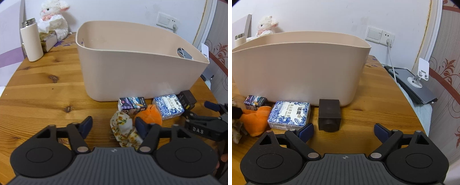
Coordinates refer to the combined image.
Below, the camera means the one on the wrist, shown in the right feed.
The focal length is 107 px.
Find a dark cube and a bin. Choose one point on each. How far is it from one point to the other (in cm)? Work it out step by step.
Dark cube: pixel (329, 115), depth ≈ 14.6 cm
Bin: pixel (300, 68), depth ≈ 12.9 cm
Offset in the image plane ≈ 7.4 cm
Depth offset = 14.6 - 12.9 = 1.7 cm
Straight-line distance = √(offset in the image plane² + depth offset²) = √(7.4² + 1.7²) = 7.6 cm
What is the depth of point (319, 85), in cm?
15.2
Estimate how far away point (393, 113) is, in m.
0.220
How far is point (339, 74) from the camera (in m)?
0.143
